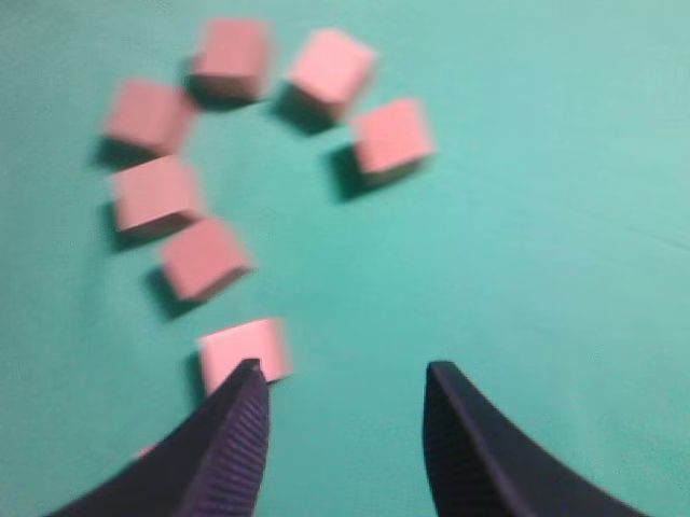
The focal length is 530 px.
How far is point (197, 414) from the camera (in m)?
0.09
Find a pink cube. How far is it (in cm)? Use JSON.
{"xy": [205, 257], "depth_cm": 26.0}
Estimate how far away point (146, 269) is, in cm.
29.0
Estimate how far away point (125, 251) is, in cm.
29.2
